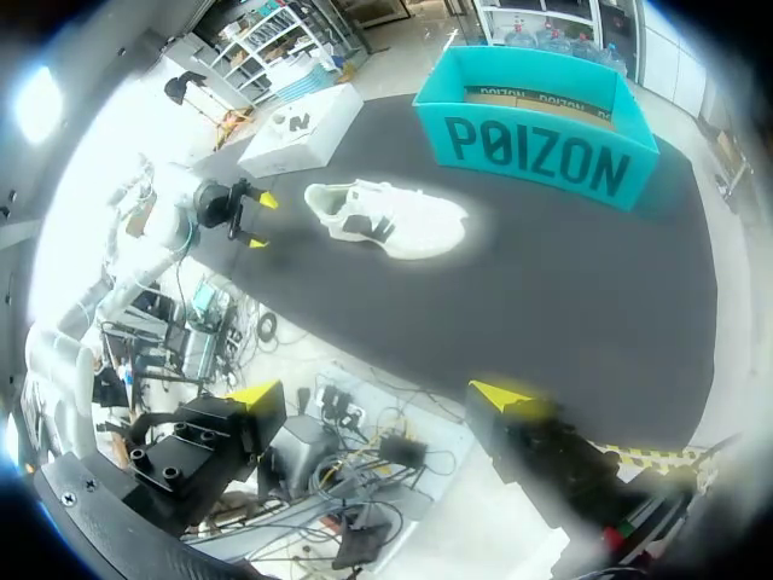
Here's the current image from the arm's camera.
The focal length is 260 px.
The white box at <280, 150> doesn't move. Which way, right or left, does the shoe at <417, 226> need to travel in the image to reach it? left
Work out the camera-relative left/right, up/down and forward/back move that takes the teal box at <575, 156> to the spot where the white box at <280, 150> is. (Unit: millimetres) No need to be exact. 566 to the left, then 186 up, then 332 forward
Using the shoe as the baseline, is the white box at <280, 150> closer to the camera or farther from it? farther
